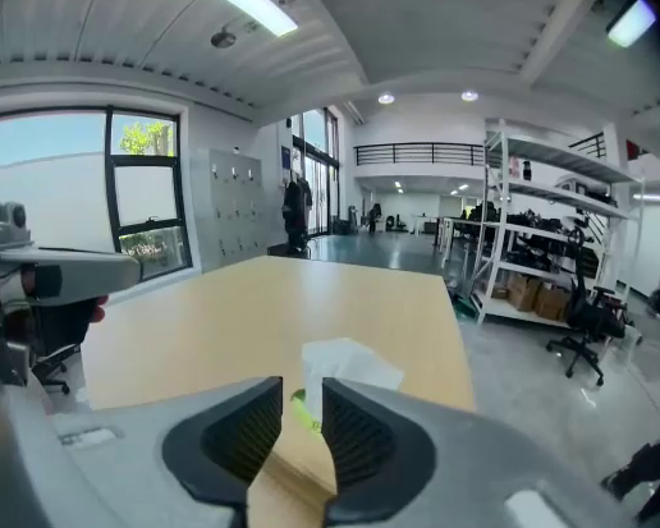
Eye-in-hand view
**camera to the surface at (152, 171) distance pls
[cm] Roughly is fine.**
It's 167cm away.

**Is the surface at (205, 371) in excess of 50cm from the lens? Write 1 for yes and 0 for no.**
0

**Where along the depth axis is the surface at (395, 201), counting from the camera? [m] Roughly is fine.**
It's roughly 5.02m from the lens.

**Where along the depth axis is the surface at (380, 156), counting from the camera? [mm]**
It's about 4680mm away.

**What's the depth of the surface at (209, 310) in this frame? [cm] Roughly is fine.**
Looks like 48cm.

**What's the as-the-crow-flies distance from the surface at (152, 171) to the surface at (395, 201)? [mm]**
My estimate is 5094mm.

